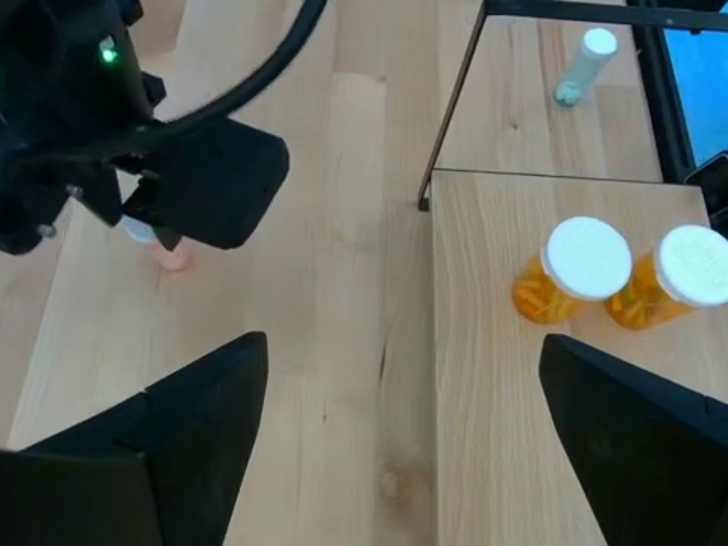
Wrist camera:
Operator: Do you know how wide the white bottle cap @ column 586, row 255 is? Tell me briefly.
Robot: Around 4.4 centimetres, I'd say.
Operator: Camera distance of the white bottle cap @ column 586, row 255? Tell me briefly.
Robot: The depth is 25.5 centimetres.
